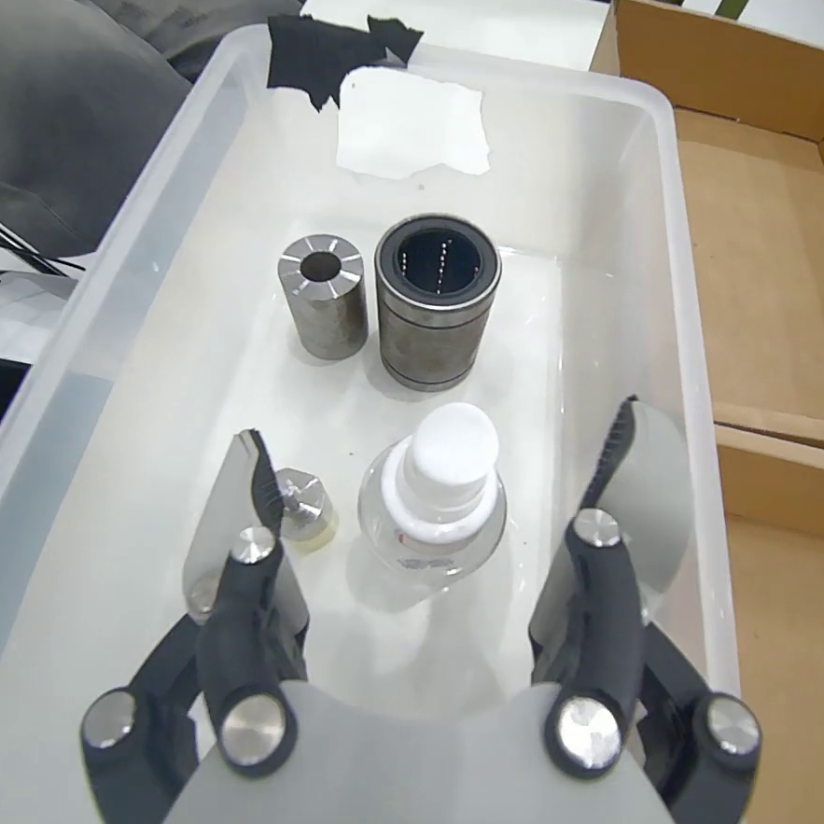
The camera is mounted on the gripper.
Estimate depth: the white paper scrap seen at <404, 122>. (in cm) 21
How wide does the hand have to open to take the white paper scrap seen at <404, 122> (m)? 0.05
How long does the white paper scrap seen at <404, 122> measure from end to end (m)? 0.07
